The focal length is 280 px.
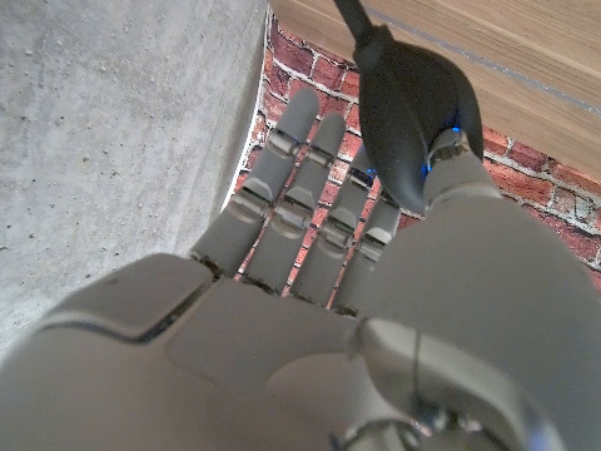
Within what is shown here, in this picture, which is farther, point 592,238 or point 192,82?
point 592,238

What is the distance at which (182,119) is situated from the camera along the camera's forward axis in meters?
0.561

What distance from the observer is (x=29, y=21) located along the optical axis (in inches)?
12.18

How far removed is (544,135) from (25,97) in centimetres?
85.1

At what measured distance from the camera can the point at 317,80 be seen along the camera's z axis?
0.777 metres

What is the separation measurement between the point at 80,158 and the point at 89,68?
0.111 metres

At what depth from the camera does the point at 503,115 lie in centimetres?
56.9

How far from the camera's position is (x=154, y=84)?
471 millimetres

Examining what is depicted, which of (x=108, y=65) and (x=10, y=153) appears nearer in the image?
(x=10, y=153)

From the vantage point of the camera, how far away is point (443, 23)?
40.6 cm

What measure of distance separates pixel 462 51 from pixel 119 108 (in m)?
0.538

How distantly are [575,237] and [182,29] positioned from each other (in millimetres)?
911

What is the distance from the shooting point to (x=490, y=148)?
683 mm

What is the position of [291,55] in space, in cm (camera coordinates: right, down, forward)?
(-2.2, -42.6, 77.7)

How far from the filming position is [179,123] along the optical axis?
0.556 m

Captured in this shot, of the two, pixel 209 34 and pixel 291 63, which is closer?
pixel 209 34

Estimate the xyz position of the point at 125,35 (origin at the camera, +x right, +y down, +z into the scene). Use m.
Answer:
(-0.231, -0.234, 0.400)
